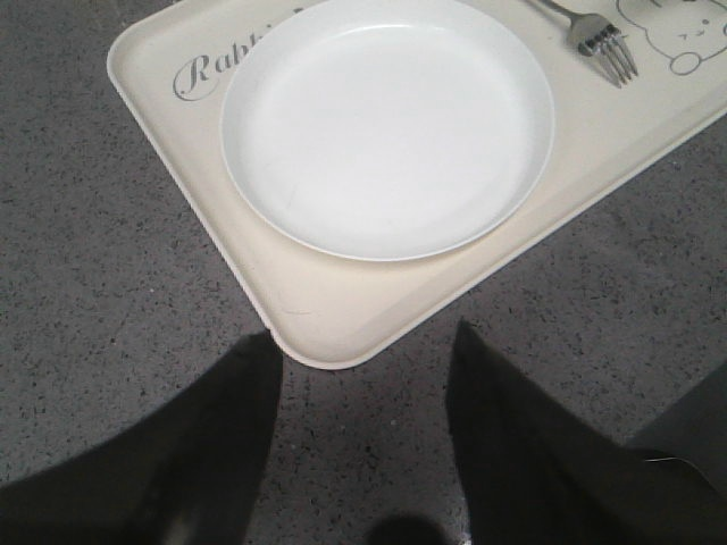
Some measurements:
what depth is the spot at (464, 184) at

About 30.8 cm

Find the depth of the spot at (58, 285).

About 30.0 cm

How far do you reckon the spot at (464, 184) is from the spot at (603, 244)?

About 7.8 cm

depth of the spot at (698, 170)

About 30.4 cm

